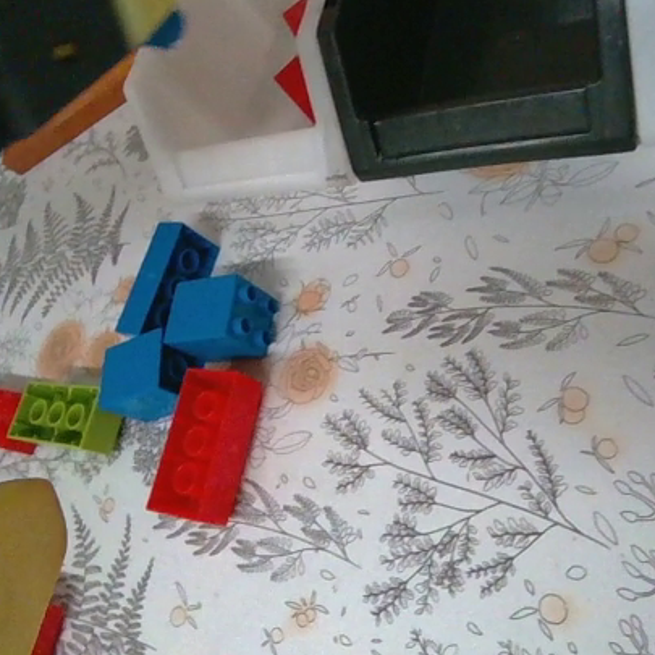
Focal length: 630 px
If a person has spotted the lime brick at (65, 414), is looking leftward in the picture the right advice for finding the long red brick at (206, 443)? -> No.
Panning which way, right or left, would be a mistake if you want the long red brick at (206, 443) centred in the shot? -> Right.
